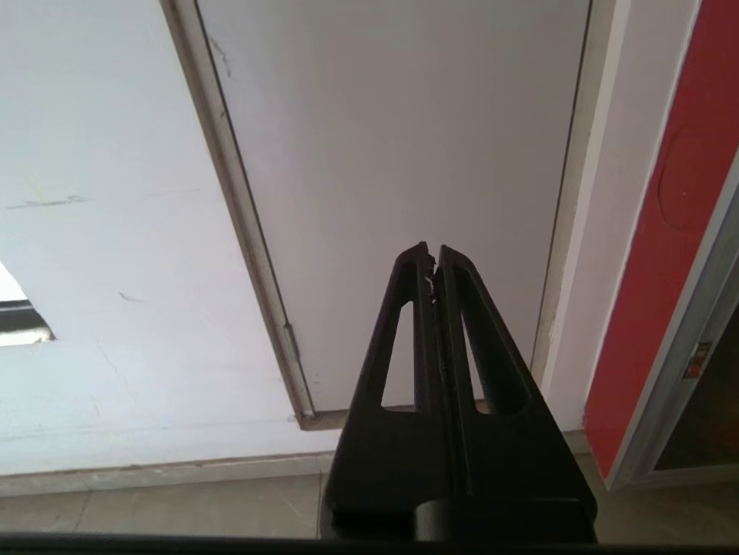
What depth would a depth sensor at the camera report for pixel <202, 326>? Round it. Approx. 96cm.
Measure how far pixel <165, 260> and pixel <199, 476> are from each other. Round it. Approx. 68cm.
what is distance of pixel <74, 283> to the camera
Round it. Approx. 89cm.
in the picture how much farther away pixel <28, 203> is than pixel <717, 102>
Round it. Approx. 20cm.
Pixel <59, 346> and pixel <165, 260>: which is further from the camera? Pixel <59, 346>.
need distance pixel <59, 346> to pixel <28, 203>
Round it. Approx. 33cm.
